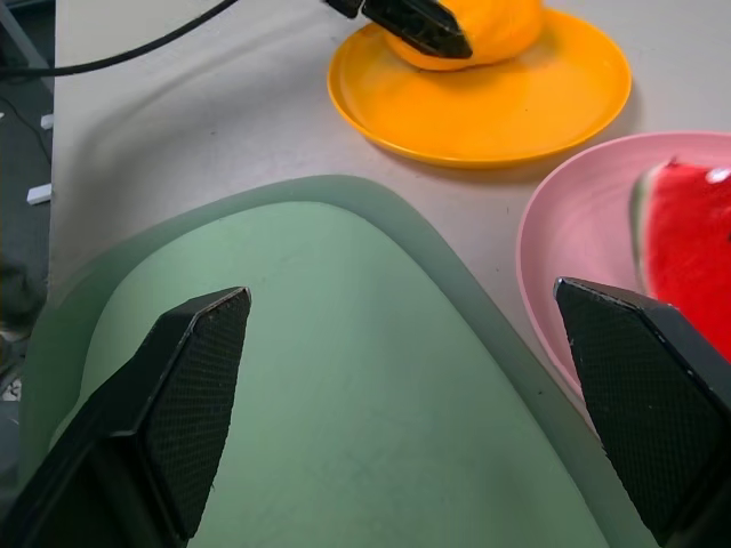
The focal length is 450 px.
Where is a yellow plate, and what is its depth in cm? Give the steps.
Pixel: (529, 107)
Edge pixels: (334, 103), (631, 80)
Size in the image = √((631 - 334)² + (103 - 80)²) = 298 px
Actual size ≈ 18.3 cm
Distance from the camera = focal length × actual size / size in the image = 450 × 18.3 / 298 = 27.6 cm
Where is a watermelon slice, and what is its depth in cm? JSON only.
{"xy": [681, 200], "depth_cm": 21.7}
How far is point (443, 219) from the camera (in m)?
0.247
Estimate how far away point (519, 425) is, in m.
0.176
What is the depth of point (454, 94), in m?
0.310
